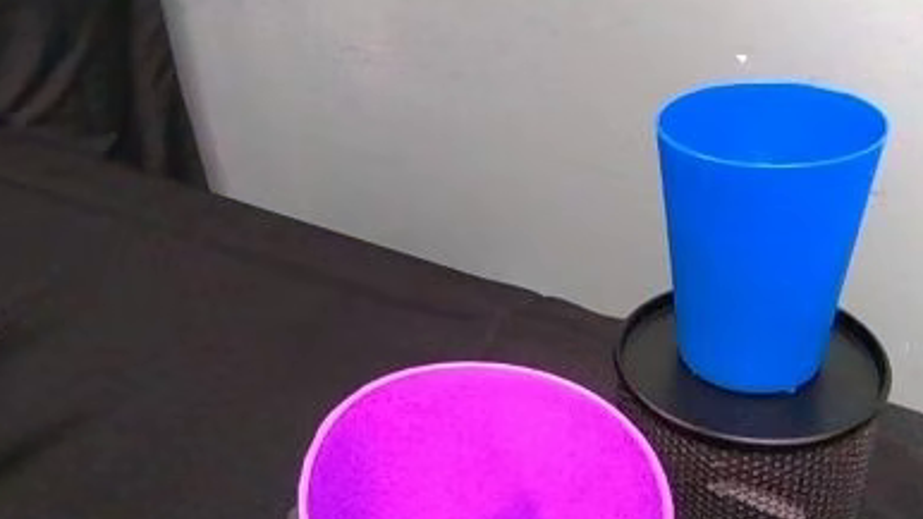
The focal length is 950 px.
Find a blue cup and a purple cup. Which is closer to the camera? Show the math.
Blue cup: pixel (761, 292), depth: about 26.9 cm
Purple cup: pixel (486, 513), depth: about 16.3 cm
Compare the depths: 16.3 < 26.9
Answer: purple cup
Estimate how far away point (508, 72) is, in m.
0.830
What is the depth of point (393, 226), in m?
1.010
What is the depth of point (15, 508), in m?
0.411
